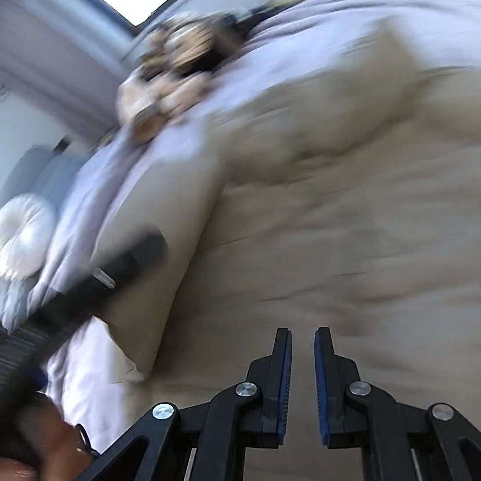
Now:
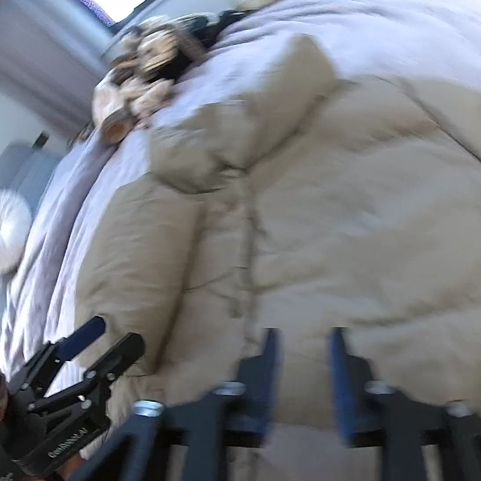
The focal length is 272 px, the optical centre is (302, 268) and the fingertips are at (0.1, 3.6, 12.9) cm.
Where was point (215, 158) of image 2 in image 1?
[290, 145]
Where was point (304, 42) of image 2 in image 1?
[387, 23]
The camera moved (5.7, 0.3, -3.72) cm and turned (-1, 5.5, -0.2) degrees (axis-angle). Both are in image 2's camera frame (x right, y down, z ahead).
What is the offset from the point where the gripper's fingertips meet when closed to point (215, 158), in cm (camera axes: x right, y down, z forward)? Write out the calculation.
In image 1: (290, 145)
Lens distortion: too large to triangulate
Depth by eye ≈ 23.9 cm
Right of the camera ≈ -8.5 cm
Down from the camera ≈ -10.7 cm
From the fingertips = (right, down, depth) − fingertips = (-8.5, -10.7, 23.9) − (0.1, 3.6, 12.9) = (-8.6, -14.3, 11.0) cm
Between the fingers? no
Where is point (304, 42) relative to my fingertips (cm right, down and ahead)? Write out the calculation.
In image 1: (387, 23)
Lens distortion: too large to triangulate
Depth by eye ≈ 19.7 cm
Right of the camera ≈ 0.2 cm
Down from the camera ≈ -22.0 cm
From the fingertips = (right, down, depth) − fingertips = (0.2, -22.0, 19.7) − (0.1, 3.6, 12.9) = (0.1, -25.6, 6.8) cm
Between the fingers? no
